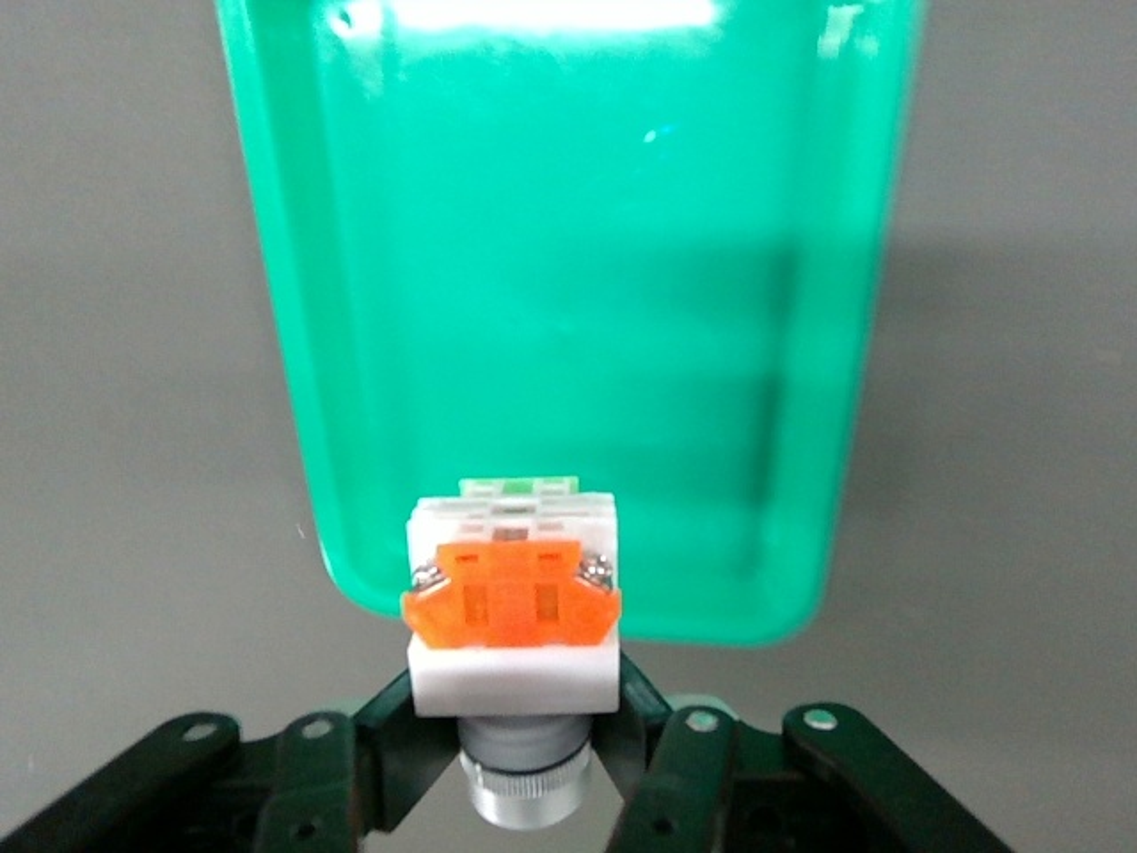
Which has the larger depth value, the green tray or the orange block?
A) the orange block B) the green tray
B)
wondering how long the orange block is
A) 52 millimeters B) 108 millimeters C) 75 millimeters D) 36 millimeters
D)
